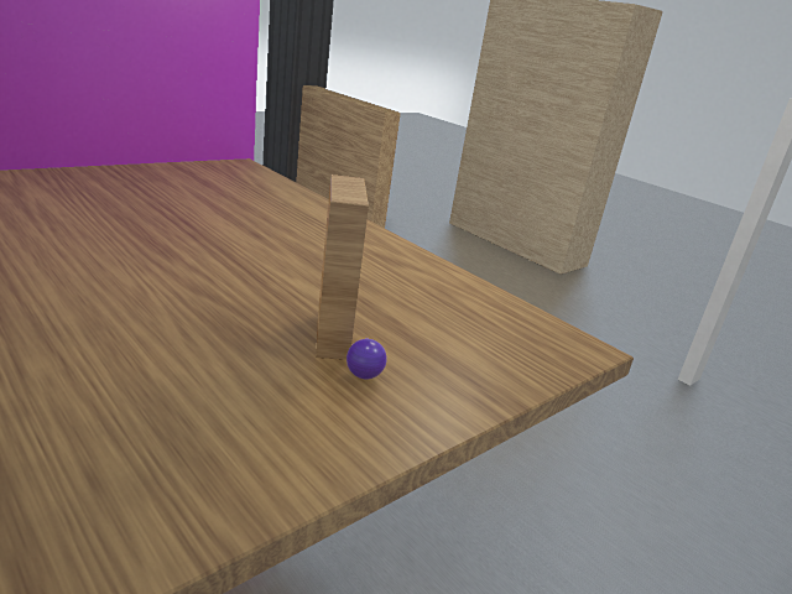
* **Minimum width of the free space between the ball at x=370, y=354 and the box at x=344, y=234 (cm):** 1.2 cm
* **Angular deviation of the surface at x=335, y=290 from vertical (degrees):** 0 deg
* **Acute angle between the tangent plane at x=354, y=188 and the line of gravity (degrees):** 90 deg
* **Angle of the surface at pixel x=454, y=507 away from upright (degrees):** 90 deg
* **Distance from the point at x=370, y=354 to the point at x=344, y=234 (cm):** 12.6 cm
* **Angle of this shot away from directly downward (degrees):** 65 deg
